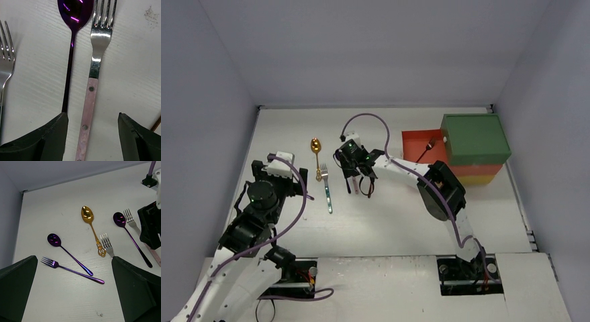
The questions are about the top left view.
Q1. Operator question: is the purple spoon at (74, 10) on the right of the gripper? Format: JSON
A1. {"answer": false}

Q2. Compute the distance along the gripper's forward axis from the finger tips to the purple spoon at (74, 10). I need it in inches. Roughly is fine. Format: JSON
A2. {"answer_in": 4}

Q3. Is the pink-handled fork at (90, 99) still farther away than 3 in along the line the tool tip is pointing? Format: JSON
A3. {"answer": false}

